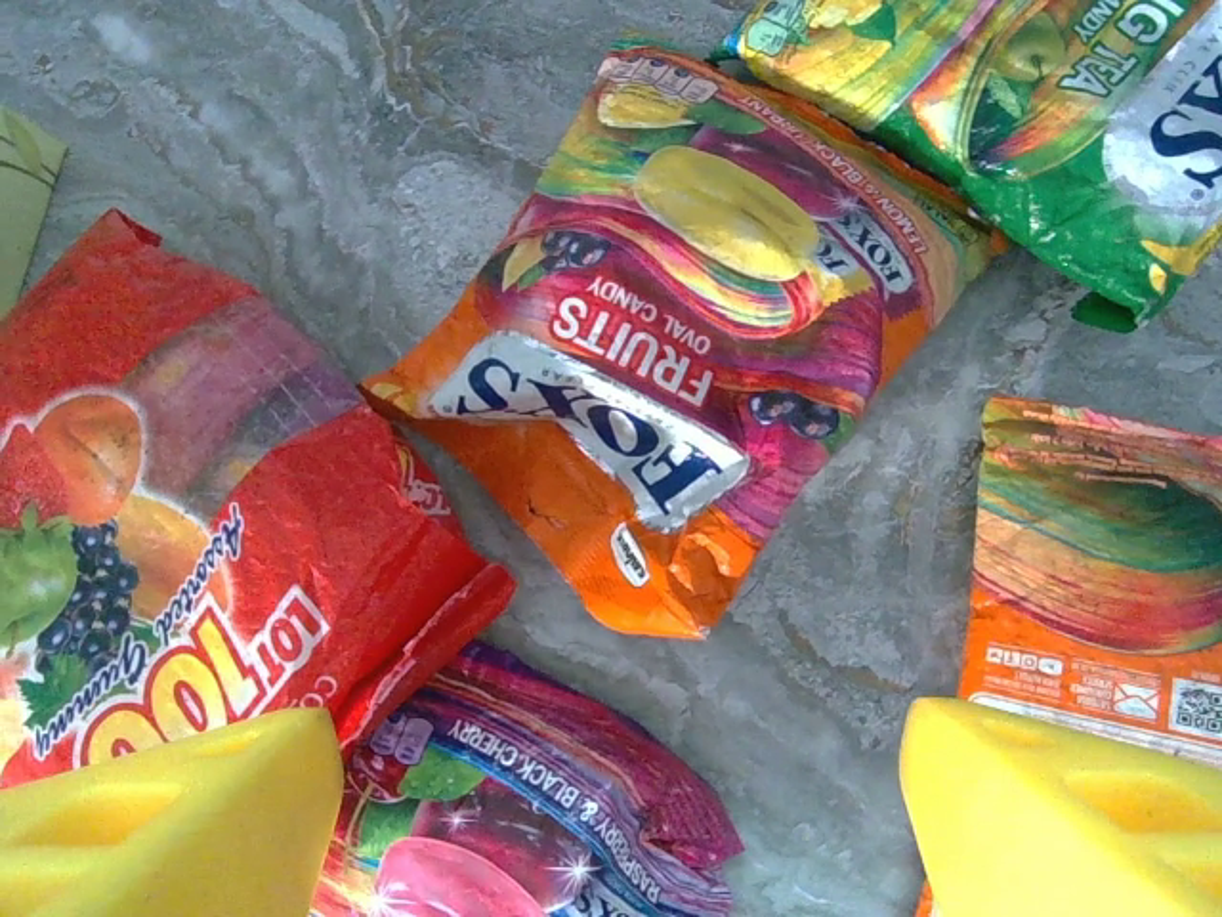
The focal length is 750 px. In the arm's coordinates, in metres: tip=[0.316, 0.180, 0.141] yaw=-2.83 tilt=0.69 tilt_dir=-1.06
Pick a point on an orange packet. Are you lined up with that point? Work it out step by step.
Orange packet: pixel (1096, 572)
Going straight down, the gripper lands at: (689, 680)
Offset right in the picture ~ 0.102 m
Offset up in the picture ~ 0.026 m
Picture right, in the arm's axes = (cos(yaw), sin(yaw)) = (cos(-2.83), sin(-2.83)) = (-0.952, -0.307)
Picture up, in the arm's axes = (-sin(yaw), cos(yaw)) = (0.307, -0.952)
Move = offset right * picture right + offset up * picture up = 0.102 * (-0.952, -0.307) + 0.026 * (0.307, -0.952) = (-0.089, -0.056) m
Target = tip + move = (0.316, 0.180) + (-0.089, -0.056) = (0.227, 0.124) m
Distance to move = sqrt((-0.089)**2 + (-0.056)**2) = 0.105 m
Lined up (within 0.02 m)? 0.105 >= 0.02, so no
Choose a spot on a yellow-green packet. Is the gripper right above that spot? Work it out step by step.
Yellow-green packet: pixel (31, 153)
Going straight down, the gripper lands at: (689, 680)
Offset right in the picture ~ -0.225 m
Offset up in the picture ~ 0.183 m
Picture right, in the arm's axes = (cos(yaw), sin(yaw)) = (cos(-2.83), sin(-2.83)) = (-0.952, -0.307)
Picture up, in the arm's axes = (-sin(yaw), cos(yaw)) = (0.307, -0.952)
Move = offset right * picture right + offset up * picture up = -0.225 * (-0.952, -0.307) + 0.183 * (0.307, -0.952) = (0.270, -0.105) m
Target = tip + move = (0.316, 0.180) + (0.270, -0.105) = (0.586, 0.075) m
Distance to move = sqrt(0.270**2 + (-0.105)**2) = 0.290 m
Lined up (within 0.02 m)? 0.290 >= 0.02, so no
